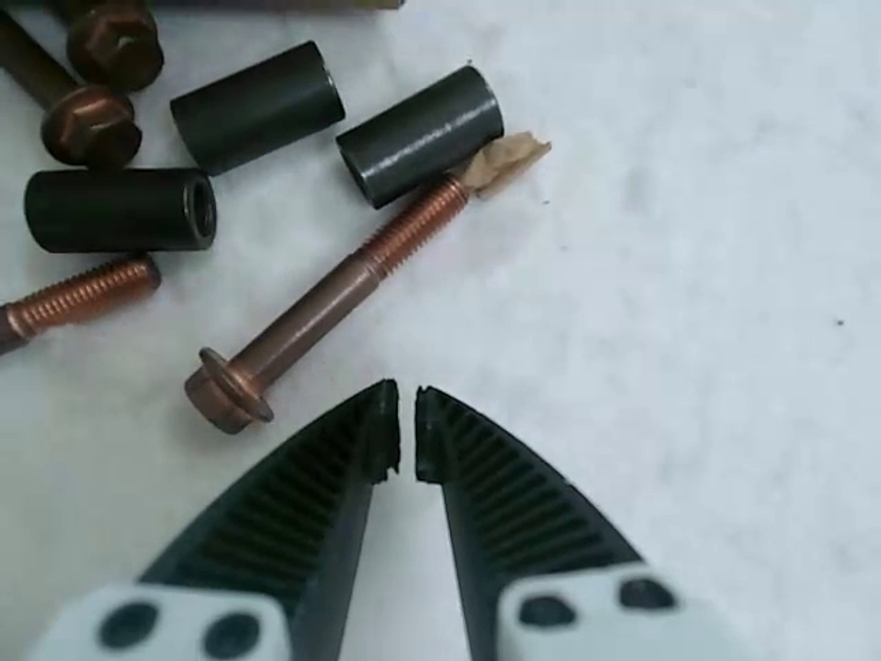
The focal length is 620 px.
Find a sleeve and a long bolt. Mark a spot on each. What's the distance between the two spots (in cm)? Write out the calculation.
Sleeve: at (420, 135), depth ≈ 13.6 cm
Long bolt: at (332, 295), depth ≈ 13.7 cm
Gap in the image plane ≈ 4.0 cm
Depth gap = 13.7 - 13.6 = 0.1 cm
Straight-line distance = sqrt(gap in the image plane^2 + depth gap^2) = sqrt(4.0^2 + 0.1^2) = 4.0 cm
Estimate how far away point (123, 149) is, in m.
0.141
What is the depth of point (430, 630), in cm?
14.0
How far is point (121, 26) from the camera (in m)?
0.135
